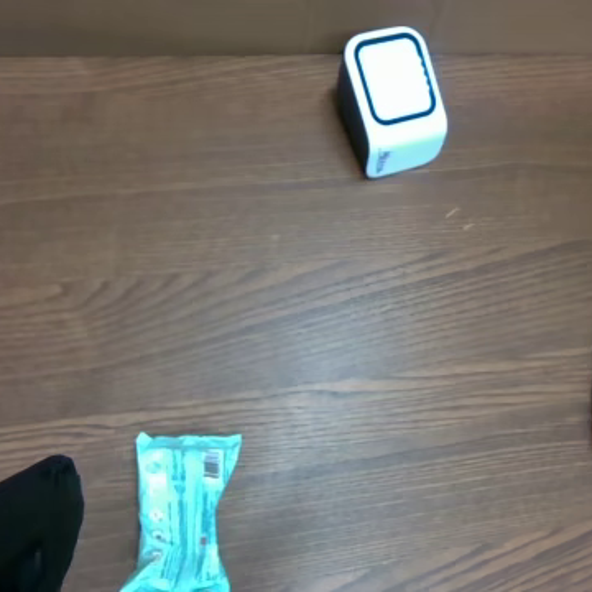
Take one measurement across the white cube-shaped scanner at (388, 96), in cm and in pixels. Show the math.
Real size ≈ 14.1 cm
Edge pixels: (369, 31), (410, 168)
Apparent size = sqrt((410 - 369)^2 + (168 - 31)^2) = 143 px
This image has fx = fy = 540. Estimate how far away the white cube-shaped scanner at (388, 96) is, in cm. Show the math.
Depth = focal length * real size / apparent size = 540 * 14.1 / 143 = 53.2 cm
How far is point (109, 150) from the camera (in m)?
0.537
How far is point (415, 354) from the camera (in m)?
0.528
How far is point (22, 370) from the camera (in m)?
0.461
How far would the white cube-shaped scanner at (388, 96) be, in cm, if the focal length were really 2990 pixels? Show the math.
Depth = focal length * real size / apparent size = 2990 * 14.1 / 143 = 294.8 cm
